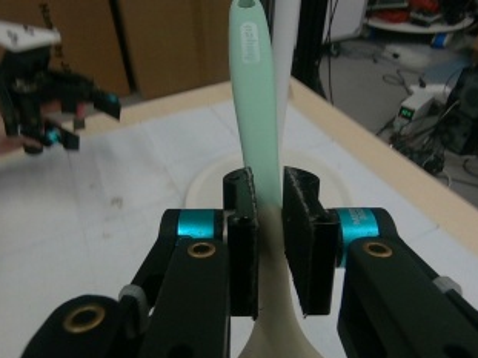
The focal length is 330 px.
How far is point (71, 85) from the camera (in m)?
0.418
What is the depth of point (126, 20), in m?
1.658
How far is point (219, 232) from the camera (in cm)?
8.4
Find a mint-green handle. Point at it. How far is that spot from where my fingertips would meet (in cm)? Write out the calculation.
Where the fingertips would meet: at (259, 209), depth ≈ 11.2 cm
Mint-green handle: at (251, 48), depth ≈ 12.5 cm
Forward = object depth - fingertip depth = 12.5 - 11.2 = 1.3 cm
Right of the fingertips ≈ -0.2 cm
Down from the fingertips ≈ -6.0 cm
Straight-line distance = √(forward² + right² + down²) = √(1.3² + (-0.2)² + (-6.0)²) = 6.1 cm
